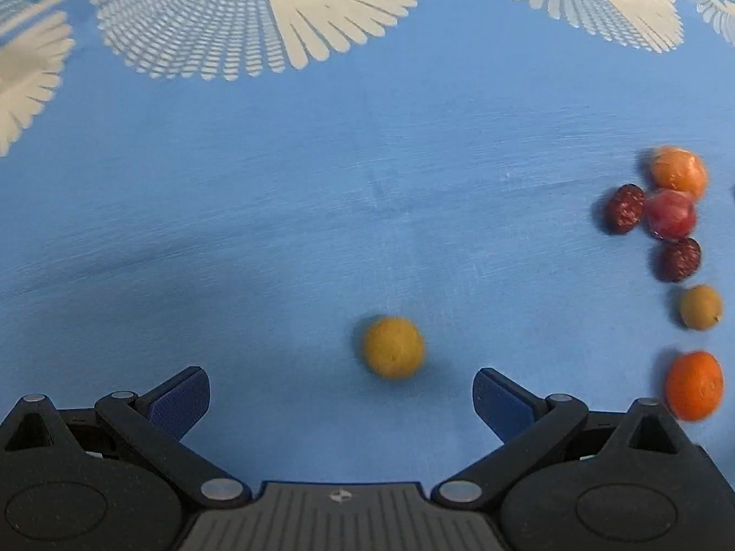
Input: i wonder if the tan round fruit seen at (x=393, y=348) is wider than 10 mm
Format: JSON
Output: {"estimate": true}
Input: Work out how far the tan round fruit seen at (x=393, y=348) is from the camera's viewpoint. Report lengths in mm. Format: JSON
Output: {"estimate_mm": 154}
